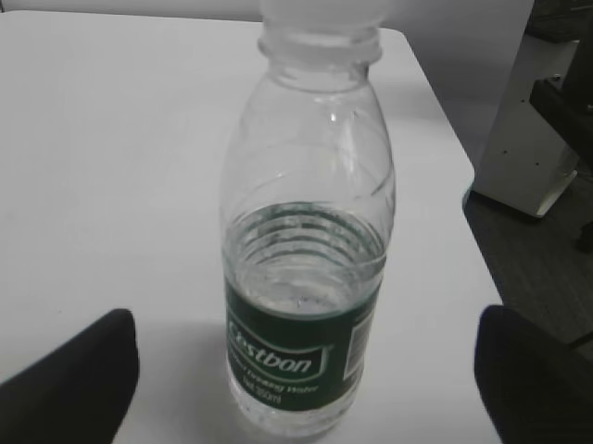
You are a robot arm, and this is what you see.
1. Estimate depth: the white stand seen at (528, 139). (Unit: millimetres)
1162
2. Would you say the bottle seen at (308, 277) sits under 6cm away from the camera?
no
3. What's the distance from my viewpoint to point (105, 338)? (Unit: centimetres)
10.1
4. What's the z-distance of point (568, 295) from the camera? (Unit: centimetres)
110.8
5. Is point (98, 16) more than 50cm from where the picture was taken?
yes
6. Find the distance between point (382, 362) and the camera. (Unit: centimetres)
22.5
